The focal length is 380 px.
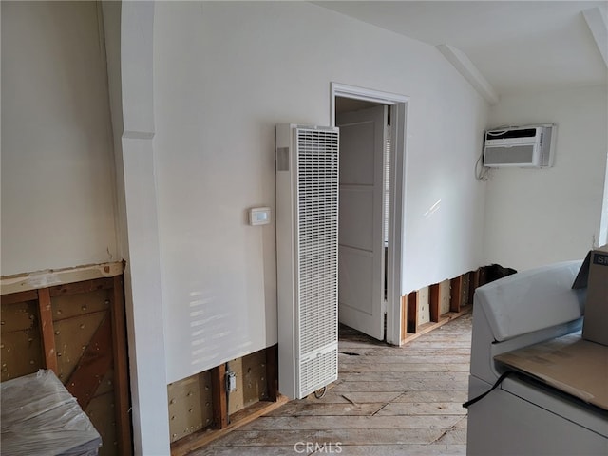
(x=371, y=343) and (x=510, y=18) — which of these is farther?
(x=371, y=343)

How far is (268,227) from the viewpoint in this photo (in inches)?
91.7

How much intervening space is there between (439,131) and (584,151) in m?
1.26

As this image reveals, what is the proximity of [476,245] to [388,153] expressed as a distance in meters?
1.66

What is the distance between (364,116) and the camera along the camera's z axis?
3.37 metres

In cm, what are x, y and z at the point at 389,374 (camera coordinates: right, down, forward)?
(66, 113, 293)

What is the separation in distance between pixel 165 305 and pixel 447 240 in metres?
2.74

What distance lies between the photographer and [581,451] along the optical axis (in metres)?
1.09

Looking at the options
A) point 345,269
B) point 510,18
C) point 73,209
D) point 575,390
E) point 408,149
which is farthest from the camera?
point 345,269

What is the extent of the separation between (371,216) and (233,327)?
169 cm

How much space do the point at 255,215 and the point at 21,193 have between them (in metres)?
1.10

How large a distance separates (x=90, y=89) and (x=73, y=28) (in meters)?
0.25

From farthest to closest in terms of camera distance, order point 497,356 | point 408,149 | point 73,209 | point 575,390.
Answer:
point 408,149, point 73,209, point 497,356, point 575,390

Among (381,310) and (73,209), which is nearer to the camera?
(73,209)

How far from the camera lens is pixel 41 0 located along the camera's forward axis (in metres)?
1.53

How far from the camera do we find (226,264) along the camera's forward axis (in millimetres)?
2158

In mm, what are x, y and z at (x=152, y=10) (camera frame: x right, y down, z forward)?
(-649, -929, 1628)

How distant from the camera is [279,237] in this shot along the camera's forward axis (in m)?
2.34

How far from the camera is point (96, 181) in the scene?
1.74 m

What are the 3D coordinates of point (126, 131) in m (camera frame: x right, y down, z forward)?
(-0.77, -0.42, 1.66)

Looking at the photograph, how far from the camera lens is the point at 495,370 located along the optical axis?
130cm

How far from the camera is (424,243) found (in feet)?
11.3

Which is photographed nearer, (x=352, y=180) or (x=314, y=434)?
(x=314, y=434)
